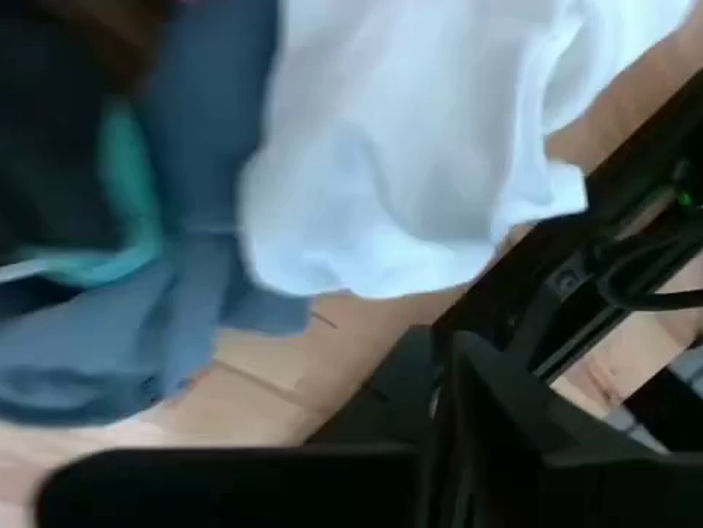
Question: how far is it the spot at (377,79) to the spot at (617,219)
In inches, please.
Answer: Around 5.6 in, point to point.

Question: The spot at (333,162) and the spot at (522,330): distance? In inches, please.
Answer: I'd say 5.3 in.

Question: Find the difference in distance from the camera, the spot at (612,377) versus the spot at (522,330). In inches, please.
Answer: That's about 3.6 in.

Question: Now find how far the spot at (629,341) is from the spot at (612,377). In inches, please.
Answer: Somewhere around 1.3 in.

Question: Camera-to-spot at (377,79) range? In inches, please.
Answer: Looks like 3.6 in.

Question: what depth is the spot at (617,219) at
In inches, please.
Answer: Roughly 7.3 in.

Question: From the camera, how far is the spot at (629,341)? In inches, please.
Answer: Approximately 10.7 in.

